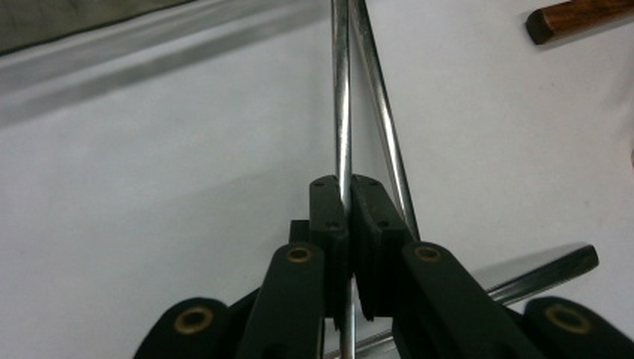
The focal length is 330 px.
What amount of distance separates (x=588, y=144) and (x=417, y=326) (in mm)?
145

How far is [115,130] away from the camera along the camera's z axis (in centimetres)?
12.0

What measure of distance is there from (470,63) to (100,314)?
179 millimetres

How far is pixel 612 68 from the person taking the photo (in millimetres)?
163

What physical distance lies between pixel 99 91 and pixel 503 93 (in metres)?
0.17

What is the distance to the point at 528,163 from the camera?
0.14 m

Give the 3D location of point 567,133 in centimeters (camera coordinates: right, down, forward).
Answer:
(11.7, -2.2, 15.0)

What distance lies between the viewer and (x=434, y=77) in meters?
0.15

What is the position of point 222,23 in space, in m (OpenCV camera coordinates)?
(-0.040, -0.066, 0.136)

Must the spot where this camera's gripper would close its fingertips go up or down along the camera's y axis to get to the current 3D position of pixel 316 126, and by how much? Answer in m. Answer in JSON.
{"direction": "up", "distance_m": 0.029}

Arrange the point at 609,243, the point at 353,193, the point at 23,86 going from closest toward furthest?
the point at 353,193
the point at 23,86
the point at 609,243

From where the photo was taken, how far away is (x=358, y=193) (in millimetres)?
93

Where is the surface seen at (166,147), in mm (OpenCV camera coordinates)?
(-56, -12, 121)

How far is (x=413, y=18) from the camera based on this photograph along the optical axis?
0.496ft

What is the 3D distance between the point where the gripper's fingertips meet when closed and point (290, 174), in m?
0.03

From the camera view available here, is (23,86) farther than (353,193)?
Yes

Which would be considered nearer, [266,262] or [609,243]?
[266,262]

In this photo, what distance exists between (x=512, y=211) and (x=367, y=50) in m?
0.09

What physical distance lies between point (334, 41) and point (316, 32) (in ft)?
0.03

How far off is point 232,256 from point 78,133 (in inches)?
2.83

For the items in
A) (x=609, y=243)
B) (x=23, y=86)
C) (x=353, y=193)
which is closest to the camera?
(x=353, y=193)

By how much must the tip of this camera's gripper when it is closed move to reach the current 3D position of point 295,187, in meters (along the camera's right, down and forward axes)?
(-0.018, -0.004, 0.012)

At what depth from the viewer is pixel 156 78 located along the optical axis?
126mm

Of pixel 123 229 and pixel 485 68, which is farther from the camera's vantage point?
pixel 485 68

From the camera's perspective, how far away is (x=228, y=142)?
0.412 ft

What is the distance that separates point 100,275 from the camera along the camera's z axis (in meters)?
0.11

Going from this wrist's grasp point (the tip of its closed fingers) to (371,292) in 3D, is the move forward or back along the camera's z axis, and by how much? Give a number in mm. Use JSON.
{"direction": "back", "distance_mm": 36}
